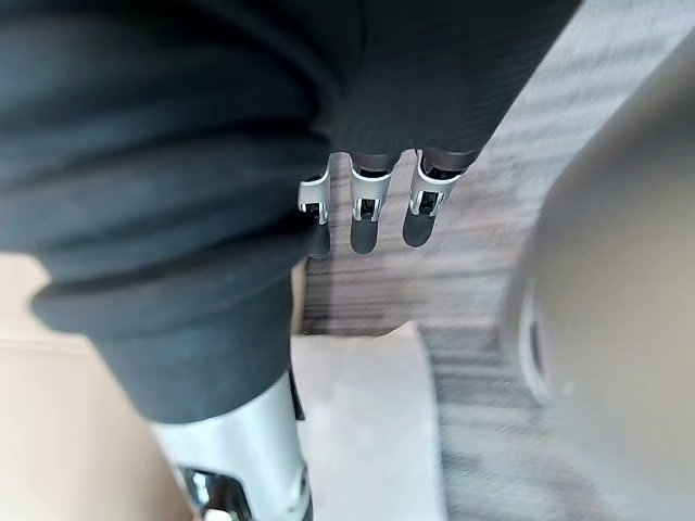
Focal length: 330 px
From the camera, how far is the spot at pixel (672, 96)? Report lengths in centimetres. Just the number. 7.9
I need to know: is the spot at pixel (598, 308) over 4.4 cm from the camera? yes
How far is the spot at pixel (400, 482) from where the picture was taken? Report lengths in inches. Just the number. 16.4
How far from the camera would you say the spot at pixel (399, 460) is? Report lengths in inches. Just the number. 16.8
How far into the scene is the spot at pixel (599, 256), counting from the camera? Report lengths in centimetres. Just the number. 9.6
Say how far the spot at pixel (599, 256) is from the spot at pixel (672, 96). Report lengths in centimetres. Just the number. 4.3
